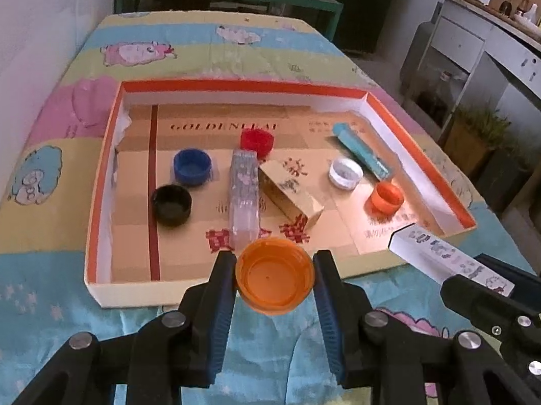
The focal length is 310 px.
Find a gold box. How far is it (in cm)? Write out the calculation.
Location: (290, 192)
Opposite edges: (259, 165), (316, 222)
Apparent size = sqrt((316 - 259)**2 + (222 - 165)**2) = 81 px
Real size ~ 6.3 cm
Depth = focal length * real size / apparent size = 310 * 6.3 / 81 = 24.1 cm
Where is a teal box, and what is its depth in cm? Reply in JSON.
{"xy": [361, 150], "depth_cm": 30.8}
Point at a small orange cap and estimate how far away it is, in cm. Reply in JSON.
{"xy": [386, 197], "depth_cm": 27.6}
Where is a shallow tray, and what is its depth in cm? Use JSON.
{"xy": [99, 180], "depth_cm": 19.1}
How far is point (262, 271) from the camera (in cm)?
11.8
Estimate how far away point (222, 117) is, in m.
0.321
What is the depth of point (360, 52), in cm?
224.8
